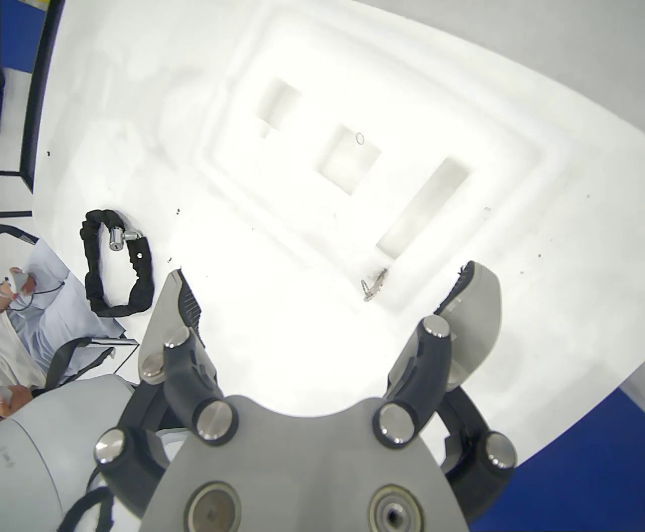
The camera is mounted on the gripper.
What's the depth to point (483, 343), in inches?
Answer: 3.1 in
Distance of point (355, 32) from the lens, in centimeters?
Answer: 21.8 cm
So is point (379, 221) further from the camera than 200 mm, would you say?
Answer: yes
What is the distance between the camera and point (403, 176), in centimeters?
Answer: 22.8 cm
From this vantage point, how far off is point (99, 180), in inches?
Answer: 16.4 in
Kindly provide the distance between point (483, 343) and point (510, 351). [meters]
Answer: 0.214 m
